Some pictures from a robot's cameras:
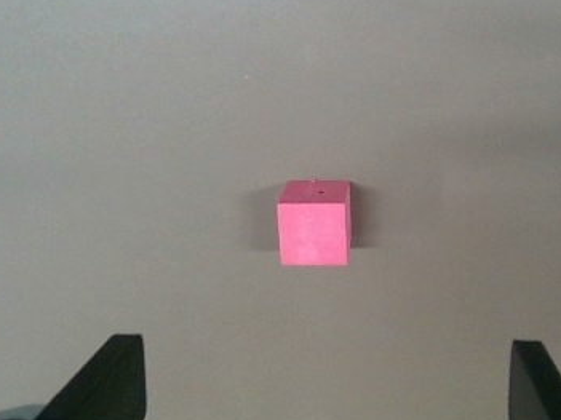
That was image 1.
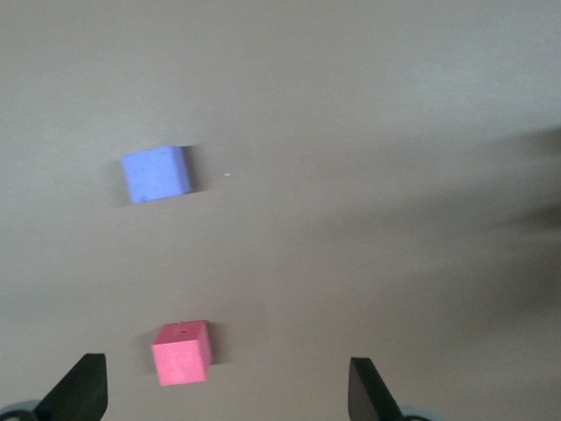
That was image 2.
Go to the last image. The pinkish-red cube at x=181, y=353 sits 52.8 cm from the camera.
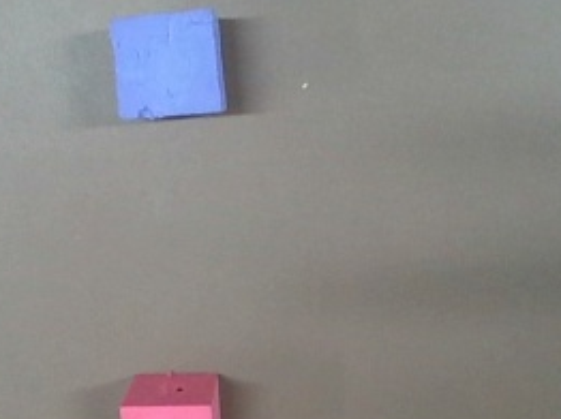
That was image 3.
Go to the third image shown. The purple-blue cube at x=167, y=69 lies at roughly 48.6 cm from the camera.
